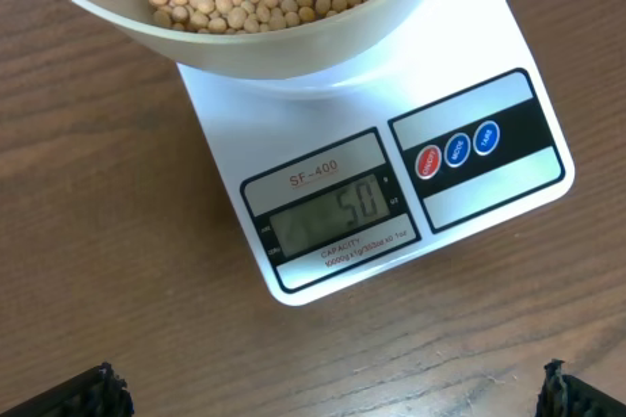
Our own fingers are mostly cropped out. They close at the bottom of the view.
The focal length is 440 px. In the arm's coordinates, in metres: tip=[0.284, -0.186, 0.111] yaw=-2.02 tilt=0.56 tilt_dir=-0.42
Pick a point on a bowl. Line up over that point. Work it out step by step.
Bowl: at (287, 53)
Spot straight below the gripper: (337, 340)
Error right in the image ≈ -0.015 m
Error up in the image ≈ 0.094 m
Image right, in the arm's axes = (cos(yaw), sin(yaw)) = (cos(-2.02), sin(-2.02)) = (-0.434, -0.901)
Image up, in the arm's axes = (-sin(yaw), cos(yaw)) = (0.901, -0.434)
Move = error right * image right + error up * image up = -0.015 * (-0.434, -0.901) + 0.094 * (0.901, -0.434) = (0.091, -0.027) m
Target = tip + move = (0.284, -0.186) + (0.091, -0.027) = (0.375, -0.213) m
Length of the move = sqrt(0.091^2 + (-0.027)^2) = 0.095 m
Lined up already (within 0.02 m)? 0.095 >= 0.02, so no
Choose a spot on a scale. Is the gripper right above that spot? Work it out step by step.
Scale: at (384, 153)
Spot straight below the gripper: (337, 340)
Error right in the image ≈ 0.020 m
Error up in the image ≈ 0.085 m
Image right, in the arm's axes = (cos(yaw), sin(yaw)) = (cos(-2.02), sin(-2.02)) = (-0.434, -0.901)
Image up, in the arm's axes = (-sin(yaw), cos(yaw)) = (0.901, -0.434)
Move = error right * image right + error up * image up = 0.020 * (-0.434, -0.901) + 0.085 * (0.901, -0.434) = (0.068, -0.055) m
Target = tip + move = (0.284, -0.186) + (0.068, -0.055) = (0.352, -0.241) m
Length of the move = sqrt(0.068^2 + (-0.055)^2) = 0.087 m
Lined up (within 0.02 m)? 0.087 >= 0.02, so no
